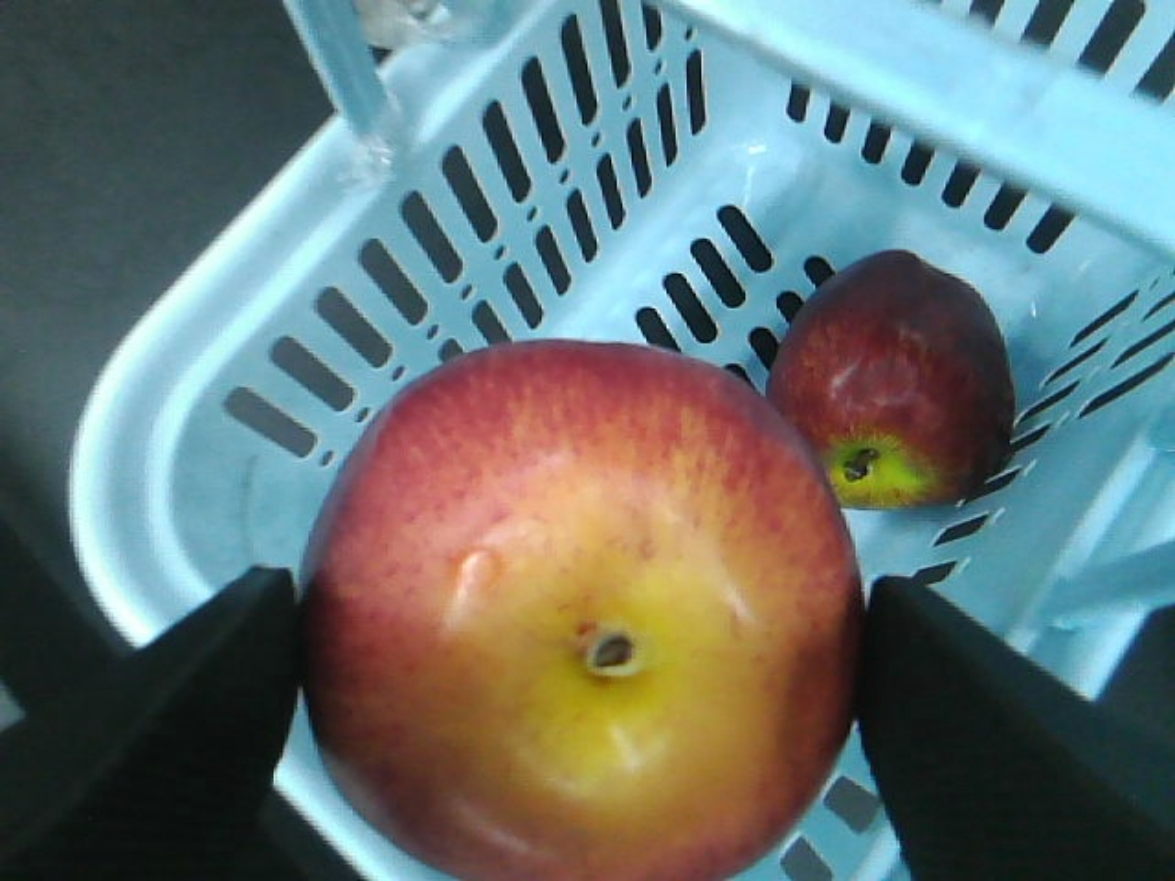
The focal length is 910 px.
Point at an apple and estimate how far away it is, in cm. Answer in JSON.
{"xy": [581, 613], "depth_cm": 10.5}
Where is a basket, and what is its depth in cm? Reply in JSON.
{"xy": [614, 169], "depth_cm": 31.5}
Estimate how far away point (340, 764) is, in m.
0.112
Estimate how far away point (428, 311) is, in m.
0.268
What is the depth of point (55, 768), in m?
0.071
